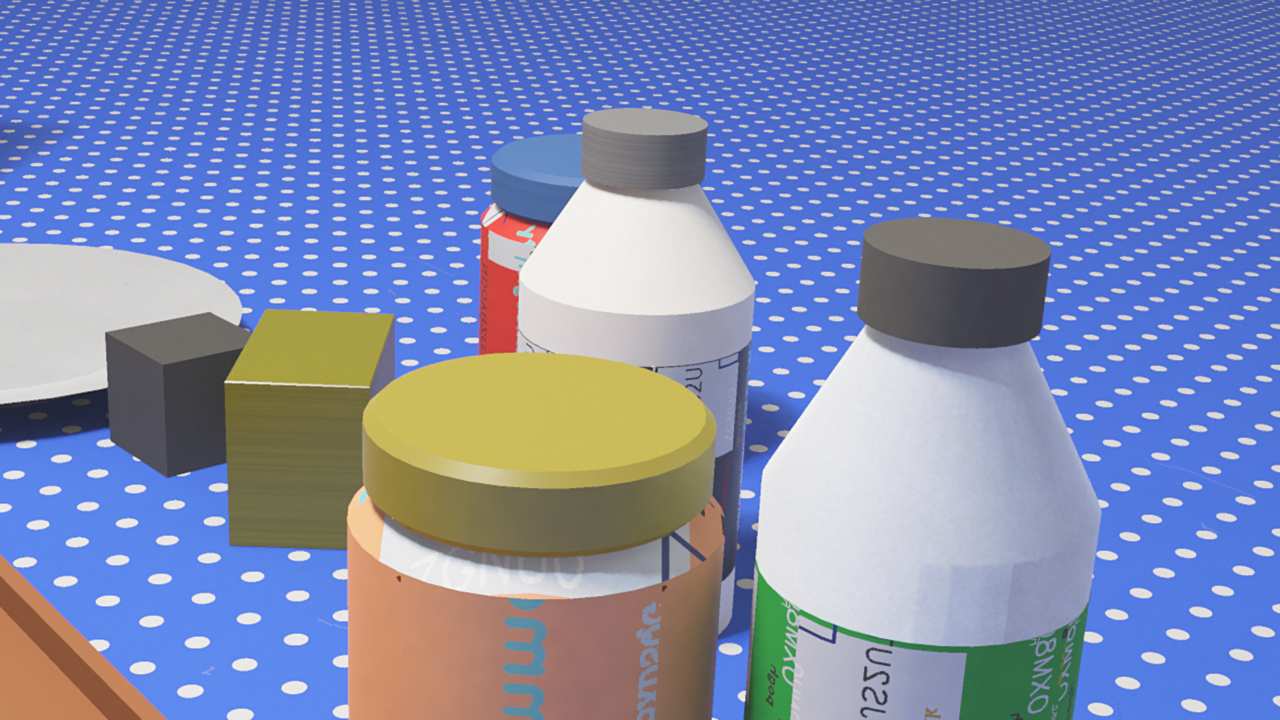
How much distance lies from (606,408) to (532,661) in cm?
4.7

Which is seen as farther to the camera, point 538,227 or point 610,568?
point 538,227

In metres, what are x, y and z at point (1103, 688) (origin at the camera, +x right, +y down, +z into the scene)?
(0.114, 0.081, 0.458)

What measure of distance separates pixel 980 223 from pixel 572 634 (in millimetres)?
96

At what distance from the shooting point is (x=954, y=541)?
0.288m

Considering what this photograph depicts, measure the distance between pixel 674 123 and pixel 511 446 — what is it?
161 millimetres

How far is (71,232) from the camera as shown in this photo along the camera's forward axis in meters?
0.789

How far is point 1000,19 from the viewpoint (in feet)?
4.858

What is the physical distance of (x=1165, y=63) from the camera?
1.322m

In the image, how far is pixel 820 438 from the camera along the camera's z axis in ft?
0.992

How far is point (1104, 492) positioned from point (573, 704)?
0.313 m

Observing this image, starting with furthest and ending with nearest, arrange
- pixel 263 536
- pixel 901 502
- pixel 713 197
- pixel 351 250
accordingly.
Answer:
pixel 713 197, pixel 351 250, pixel 263 536, pixel 901 502

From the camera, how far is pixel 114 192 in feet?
2.802

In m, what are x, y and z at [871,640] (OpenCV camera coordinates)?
(0.037, 0.044, 0.295)

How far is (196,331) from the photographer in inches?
22.36

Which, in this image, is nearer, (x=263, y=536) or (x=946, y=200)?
(x=263, y=536)

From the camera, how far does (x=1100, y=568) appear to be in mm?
523
